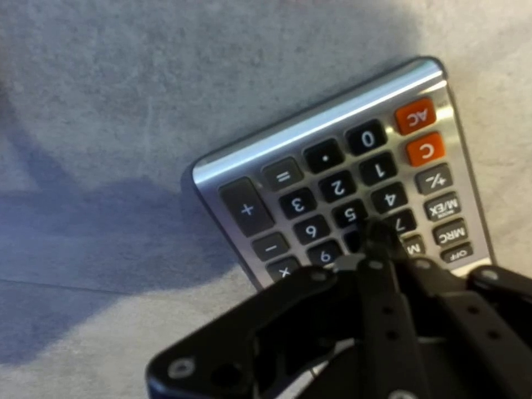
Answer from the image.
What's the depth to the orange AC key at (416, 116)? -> approx. 147 millimeters
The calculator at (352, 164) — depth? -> approx. 155 millimeters
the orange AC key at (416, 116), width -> approx. 14 millimeters
